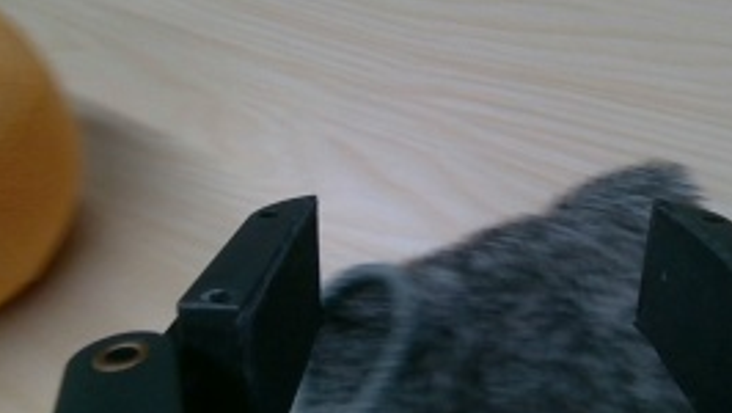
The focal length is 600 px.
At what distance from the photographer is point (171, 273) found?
20.0cm

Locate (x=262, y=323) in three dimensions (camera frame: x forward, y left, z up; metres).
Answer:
(0.073, 0.012, -0.014)

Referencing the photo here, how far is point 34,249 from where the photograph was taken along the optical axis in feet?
0.597

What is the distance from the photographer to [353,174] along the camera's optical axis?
214 millimetres

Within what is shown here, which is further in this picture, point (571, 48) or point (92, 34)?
point (92, 34)

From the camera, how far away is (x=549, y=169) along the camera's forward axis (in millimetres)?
202

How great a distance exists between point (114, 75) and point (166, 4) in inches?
2.20

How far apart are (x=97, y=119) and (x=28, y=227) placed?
3.71 inches

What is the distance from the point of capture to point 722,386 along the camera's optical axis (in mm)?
75

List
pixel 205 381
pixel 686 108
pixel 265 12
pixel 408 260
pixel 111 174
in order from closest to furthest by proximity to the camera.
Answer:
pixel 205 381
pixel 408 260
pixel 686 108
pixel 111 174
pixel 265 12

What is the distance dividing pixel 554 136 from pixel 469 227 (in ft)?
0.168

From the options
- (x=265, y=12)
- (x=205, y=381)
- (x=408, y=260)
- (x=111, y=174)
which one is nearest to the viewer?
(x=205, y=381)

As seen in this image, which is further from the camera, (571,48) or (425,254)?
(571,48)

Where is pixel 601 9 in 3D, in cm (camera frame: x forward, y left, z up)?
(25.4, -10.4, 8.7)

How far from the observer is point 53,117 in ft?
0.580

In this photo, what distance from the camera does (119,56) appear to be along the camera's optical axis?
285 millimetres

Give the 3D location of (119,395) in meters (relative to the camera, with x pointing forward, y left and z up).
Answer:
(0.062, 0.024, -0.019)

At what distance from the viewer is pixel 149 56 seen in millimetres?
281

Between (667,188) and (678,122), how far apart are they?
0.109 ft

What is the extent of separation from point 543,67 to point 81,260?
18.4 cm

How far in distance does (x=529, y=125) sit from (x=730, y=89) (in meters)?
0.078

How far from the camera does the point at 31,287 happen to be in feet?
0.674

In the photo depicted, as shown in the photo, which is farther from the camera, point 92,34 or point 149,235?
point 92,34
